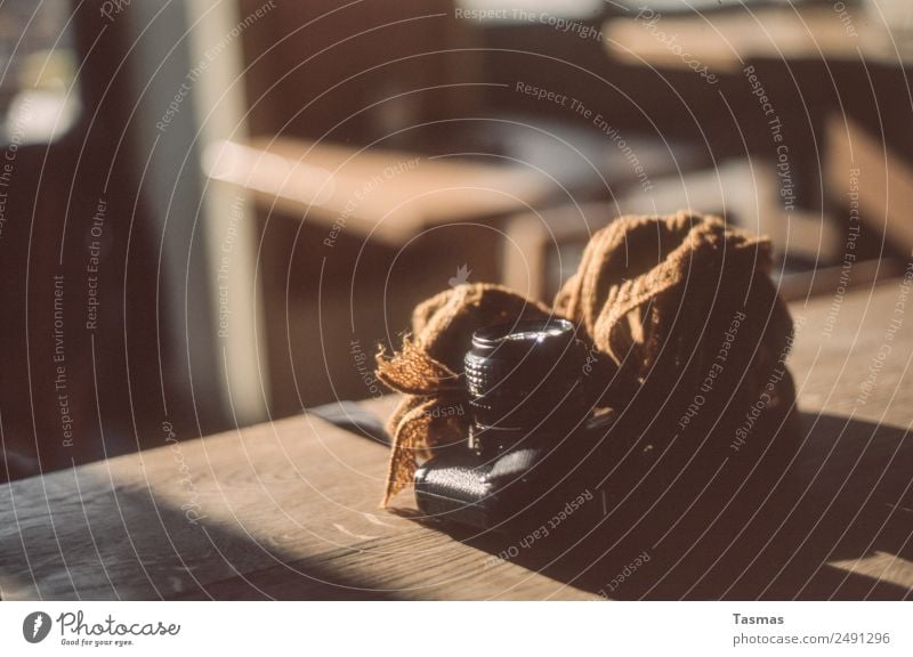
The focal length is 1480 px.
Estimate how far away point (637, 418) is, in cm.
93.7
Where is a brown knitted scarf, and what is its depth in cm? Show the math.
Location: (628, 325)
Opposite edges: (385, 383), (778, 298)
Size in pixels = sqrt((778 - 385)^2 + (383 - 298)^2) = 402 px
Real size: about 25.9 cm
Depth = focal length * real size / size in pixels = 1480 * 25.9 / 402 = 95.4 cm
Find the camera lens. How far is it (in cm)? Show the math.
Location: (524, 382)
Opposite edges: (478, 453), (564, 319)
Size in pixels = sqrt((564 - 478)^2 + (453 - 319)^2) = 159 px
Real size: about 9.5 cm
Depth = focal length * real size / size in pixels = 1480 * 9.5 / 159 = 88.4 cm
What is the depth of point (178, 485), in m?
1.01
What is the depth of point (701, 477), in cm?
97.8
